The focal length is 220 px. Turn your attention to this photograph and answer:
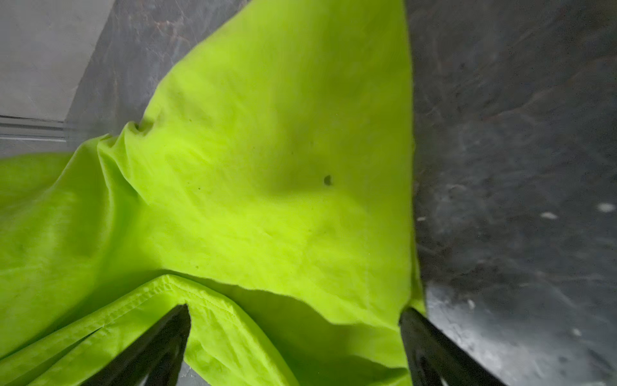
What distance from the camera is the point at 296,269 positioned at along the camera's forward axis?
5.32 inches

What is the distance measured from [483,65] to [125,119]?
0.36 meters

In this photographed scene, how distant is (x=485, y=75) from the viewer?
3.38 inches

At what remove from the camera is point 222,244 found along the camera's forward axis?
16.2 cm

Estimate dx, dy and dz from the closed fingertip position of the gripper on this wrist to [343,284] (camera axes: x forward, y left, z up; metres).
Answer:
(0.024, -0.026, 0.004)

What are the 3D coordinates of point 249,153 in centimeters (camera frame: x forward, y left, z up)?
(13.4, 2.9, 2.3)

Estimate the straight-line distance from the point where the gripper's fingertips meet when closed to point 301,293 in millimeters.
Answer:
43

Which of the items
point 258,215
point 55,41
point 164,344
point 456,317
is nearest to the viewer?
point 164,344

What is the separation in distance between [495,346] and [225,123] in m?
0.17

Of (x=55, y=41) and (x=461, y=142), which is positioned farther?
(x=55, y=41)

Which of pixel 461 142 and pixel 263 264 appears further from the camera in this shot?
pixel 263 264

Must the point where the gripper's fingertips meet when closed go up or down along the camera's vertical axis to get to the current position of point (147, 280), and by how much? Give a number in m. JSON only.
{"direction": "down", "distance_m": 0.025}

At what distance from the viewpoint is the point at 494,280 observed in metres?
0.09

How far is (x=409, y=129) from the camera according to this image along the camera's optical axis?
101 mm

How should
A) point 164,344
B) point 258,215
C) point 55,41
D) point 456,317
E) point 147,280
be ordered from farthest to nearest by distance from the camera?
point 55,41 > point 147,280 > point 258,215 > point 456,317 > point 164,344

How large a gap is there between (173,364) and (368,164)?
11.3 centimetres

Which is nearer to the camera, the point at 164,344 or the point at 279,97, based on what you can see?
the point at 164,344

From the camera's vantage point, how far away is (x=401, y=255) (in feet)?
0.34

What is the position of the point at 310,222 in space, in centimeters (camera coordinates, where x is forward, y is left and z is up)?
(12.4, -0.8, -1.6)

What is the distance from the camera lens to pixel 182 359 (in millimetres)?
87

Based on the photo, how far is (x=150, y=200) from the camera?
18.7 cm

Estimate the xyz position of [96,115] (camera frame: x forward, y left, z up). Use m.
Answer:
(0.346, 0.320, 0.116)

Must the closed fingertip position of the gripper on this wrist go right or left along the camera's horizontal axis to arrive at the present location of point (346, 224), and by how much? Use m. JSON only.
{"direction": "right", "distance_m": 0.027}

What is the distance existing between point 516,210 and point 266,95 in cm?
12.5

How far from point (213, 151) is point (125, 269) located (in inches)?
5.66

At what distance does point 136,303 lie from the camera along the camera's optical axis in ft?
0.62
